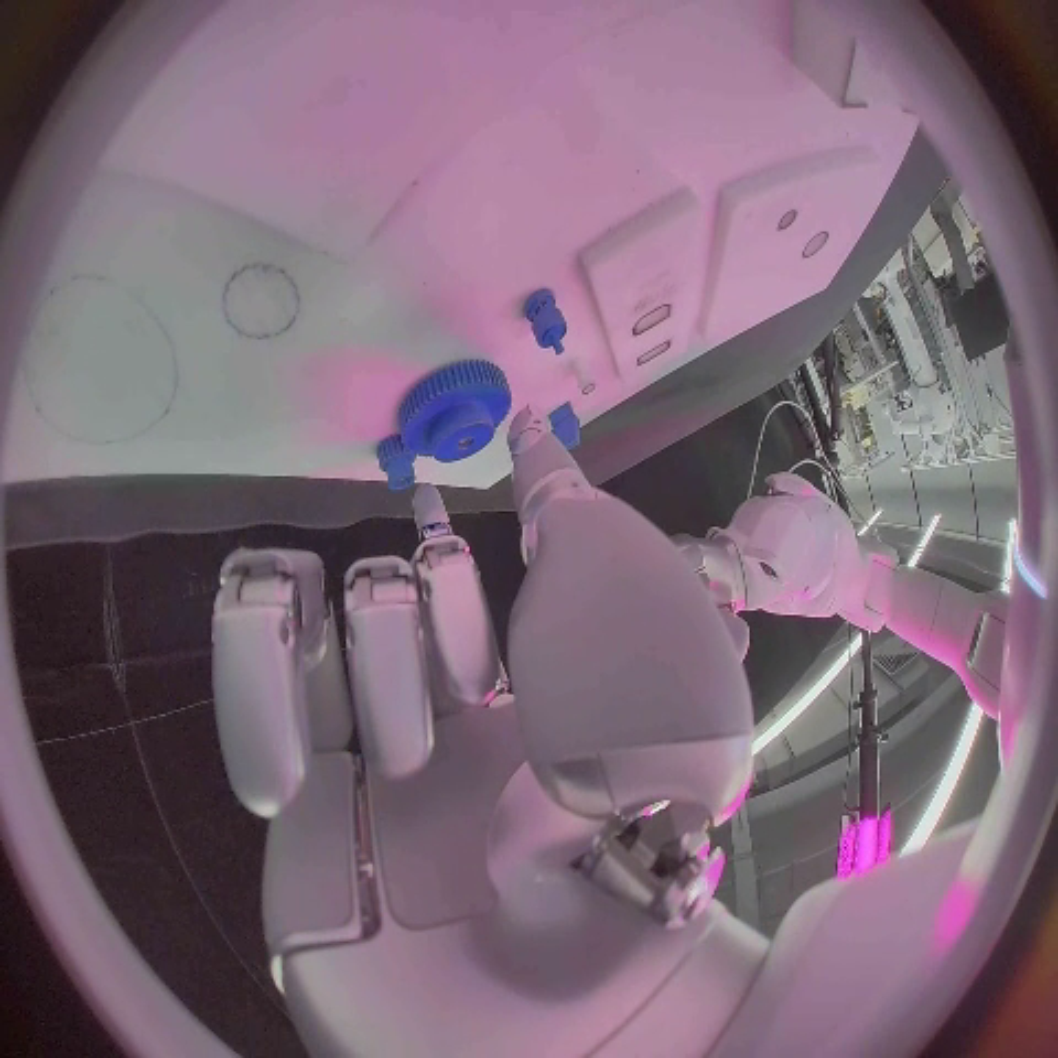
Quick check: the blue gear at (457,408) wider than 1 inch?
yes
